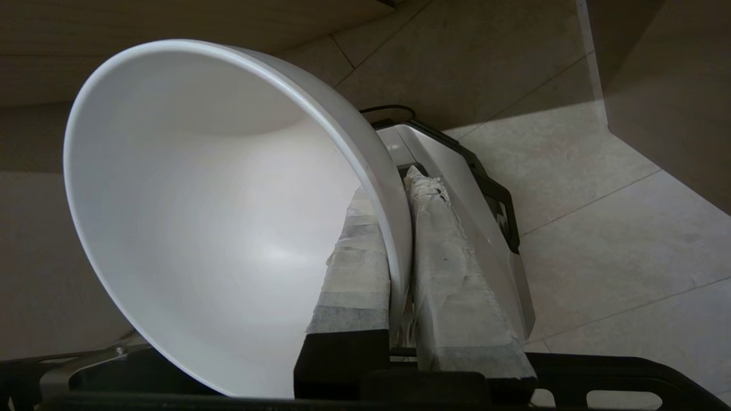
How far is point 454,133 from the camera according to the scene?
103.0 cm

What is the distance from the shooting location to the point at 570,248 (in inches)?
41.14

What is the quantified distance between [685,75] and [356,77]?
2.549 ft

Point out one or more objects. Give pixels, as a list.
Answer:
- dish [216, 217]

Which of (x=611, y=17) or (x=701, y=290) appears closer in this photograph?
(x=611, y=17)

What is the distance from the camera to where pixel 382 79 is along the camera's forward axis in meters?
1.036

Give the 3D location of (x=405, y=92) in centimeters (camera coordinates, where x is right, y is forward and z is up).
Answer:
(10.3, 103.1, 32.4)

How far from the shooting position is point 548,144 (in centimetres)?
96.4

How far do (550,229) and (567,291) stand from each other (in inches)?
8.27

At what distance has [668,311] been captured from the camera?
1022mm

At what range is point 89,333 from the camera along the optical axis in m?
0.995

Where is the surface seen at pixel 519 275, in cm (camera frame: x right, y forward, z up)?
(36.6, 89.2, -16.2)

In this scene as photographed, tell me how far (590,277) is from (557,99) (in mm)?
521

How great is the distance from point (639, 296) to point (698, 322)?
158 mm

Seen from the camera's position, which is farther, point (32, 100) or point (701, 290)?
point (701, 290)

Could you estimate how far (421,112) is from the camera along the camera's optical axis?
3.400 feet

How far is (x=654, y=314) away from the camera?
103.7cm

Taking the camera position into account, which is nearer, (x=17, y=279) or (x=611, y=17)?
(x=611, y=17)
